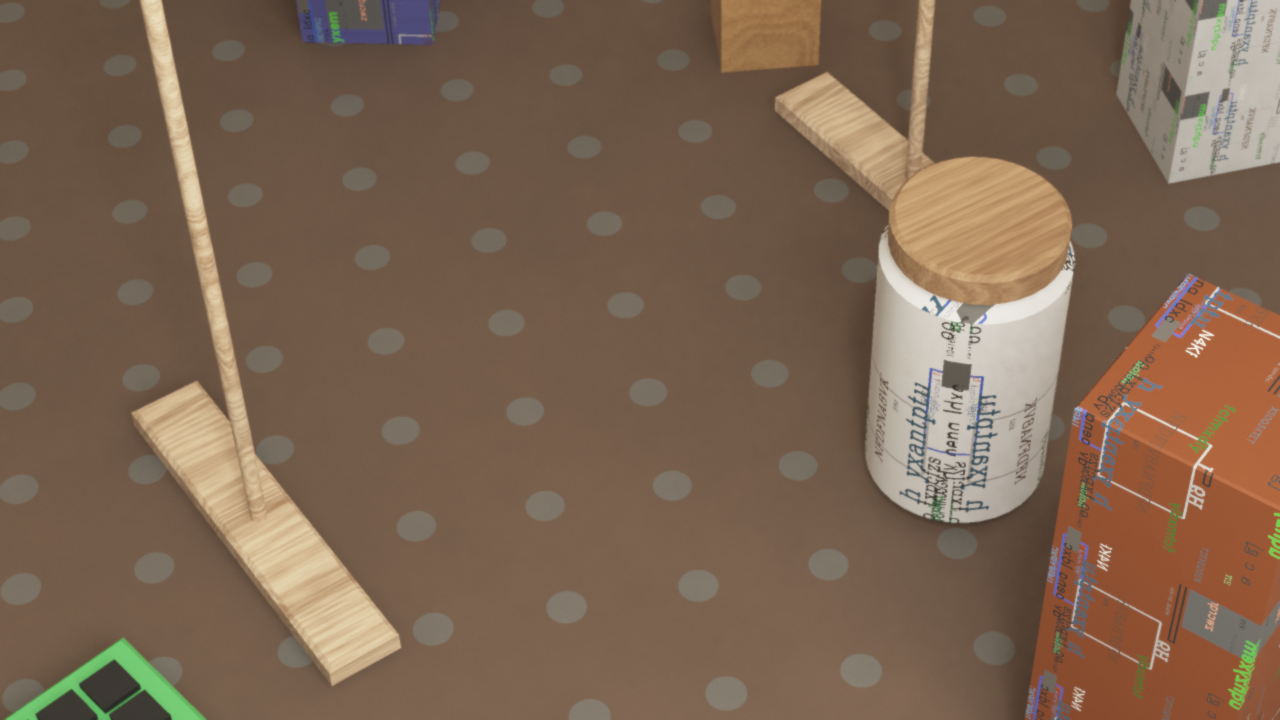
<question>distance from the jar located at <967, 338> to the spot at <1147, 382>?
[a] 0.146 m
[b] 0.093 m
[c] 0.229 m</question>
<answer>[a]</answer>
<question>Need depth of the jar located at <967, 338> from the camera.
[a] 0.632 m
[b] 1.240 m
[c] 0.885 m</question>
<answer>[c]</answer>
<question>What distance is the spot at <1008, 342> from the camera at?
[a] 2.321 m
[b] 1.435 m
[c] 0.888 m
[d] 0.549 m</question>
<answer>[c]</answer>
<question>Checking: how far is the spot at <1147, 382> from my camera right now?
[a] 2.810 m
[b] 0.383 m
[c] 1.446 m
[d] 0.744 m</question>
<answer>[d]</answer>
